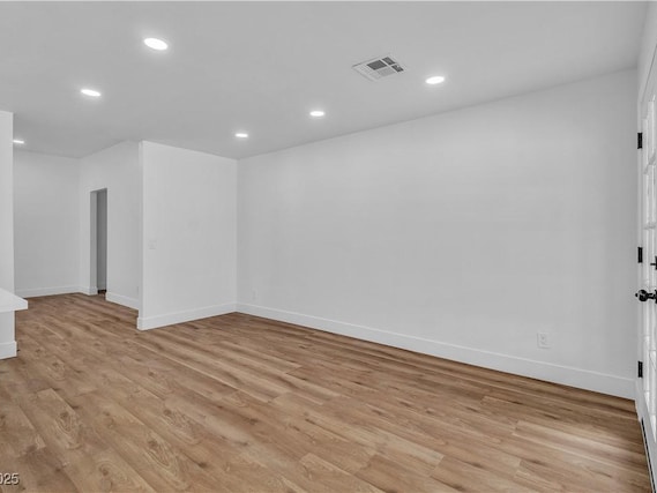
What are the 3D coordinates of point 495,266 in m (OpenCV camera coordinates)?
(1.54, 0.18, 3.25)

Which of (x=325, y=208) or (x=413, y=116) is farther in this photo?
(x=325, y=208)

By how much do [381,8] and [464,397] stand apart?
2697 millimetres

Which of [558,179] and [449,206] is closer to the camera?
[558,179]

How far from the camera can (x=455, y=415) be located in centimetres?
244

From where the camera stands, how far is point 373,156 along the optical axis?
4.09m

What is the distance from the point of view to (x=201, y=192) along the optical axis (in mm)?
5283

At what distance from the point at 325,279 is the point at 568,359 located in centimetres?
267

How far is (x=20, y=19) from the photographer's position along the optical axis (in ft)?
6.67

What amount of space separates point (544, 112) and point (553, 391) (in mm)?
2300

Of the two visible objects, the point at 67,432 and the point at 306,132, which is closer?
the point at 67,432

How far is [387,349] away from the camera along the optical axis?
152 inches

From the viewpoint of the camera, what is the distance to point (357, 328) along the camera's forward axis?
167 inches

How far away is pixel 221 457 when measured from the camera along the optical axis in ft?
6.39

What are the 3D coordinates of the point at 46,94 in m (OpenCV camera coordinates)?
(-2.56, -1.38, 3.13)

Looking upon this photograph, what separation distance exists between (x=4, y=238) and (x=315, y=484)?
3925 millimetres

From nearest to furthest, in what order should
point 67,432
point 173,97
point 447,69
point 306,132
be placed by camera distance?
point 67,432 → point 447,69 → point 173,97 → point 306,132

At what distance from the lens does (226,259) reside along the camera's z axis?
5.64m

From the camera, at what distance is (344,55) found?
2.45 m

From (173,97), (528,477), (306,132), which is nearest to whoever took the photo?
(528,477)

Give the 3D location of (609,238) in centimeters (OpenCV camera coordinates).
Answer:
(216, -6, 273)

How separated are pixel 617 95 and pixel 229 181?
482cm

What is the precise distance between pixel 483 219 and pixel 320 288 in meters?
2.20
